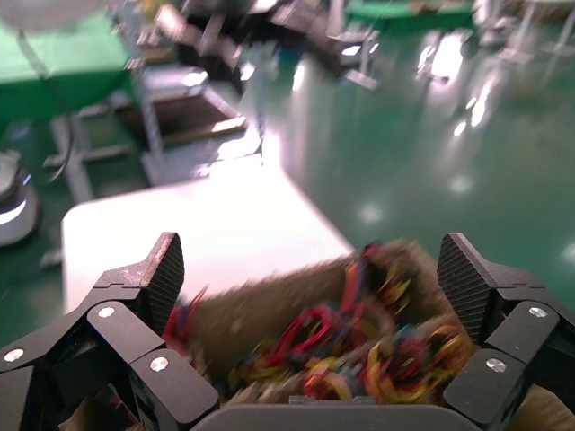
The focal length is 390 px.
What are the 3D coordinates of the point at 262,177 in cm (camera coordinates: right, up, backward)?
(-7.1, 10.9, -112.1)

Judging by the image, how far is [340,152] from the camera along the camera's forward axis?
2432mm

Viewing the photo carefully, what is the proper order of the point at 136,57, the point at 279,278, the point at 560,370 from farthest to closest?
the point at 136,57
the point at 279,278
the point at 560,370

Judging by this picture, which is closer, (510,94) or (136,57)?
(136,57)

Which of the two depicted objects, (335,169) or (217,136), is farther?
(335,169)

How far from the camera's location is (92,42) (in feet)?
5.054

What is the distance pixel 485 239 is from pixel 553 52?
10.318 feet

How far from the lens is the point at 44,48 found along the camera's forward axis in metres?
1.493

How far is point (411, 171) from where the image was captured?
223.2 cm

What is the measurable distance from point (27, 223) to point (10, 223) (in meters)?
0.084

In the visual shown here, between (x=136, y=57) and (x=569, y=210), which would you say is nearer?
(x=136, y=57)

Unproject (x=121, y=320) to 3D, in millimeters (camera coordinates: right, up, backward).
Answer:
(-40, -25, -93)

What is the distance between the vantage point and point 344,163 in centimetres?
232.9

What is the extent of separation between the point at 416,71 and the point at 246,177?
9.703ft

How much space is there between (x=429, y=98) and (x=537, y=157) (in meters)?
0.989

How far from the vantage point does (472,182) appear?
213.0 centimetres

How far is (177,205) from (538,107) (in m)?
2.919

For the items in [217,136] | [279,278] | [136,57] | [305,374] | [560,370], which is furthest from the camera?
[217,136]

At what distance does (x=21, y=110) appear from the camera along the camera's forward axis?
129.2cm

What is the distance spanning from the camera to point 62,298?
1.604 metres

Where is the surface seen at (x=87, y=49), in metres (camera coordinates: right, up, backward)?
(-0.754, 0.625, -1.467)

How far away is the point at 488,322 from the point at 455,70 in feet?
12.780

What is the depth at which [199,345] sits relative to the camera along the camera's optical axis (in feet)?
1.329
